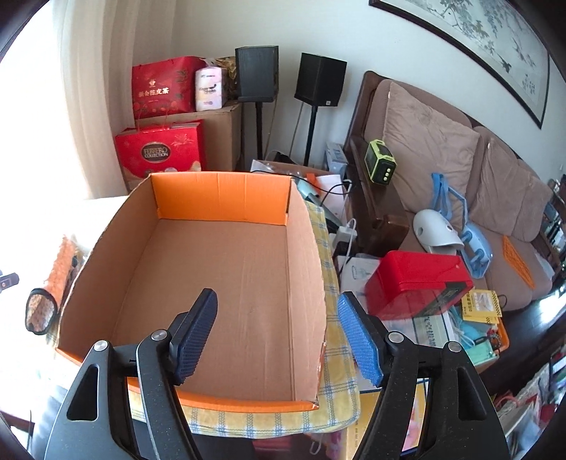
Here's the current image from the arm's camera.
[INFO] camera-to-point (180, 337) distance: 7.1 centimeters
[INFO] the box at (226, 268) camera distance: 29.9 centimeters
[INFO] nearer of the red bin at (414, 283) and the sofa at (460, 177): the red bin
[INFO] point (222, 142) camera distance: 69.8 centimeters
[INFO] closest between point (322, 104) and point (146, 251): point (146, 251)
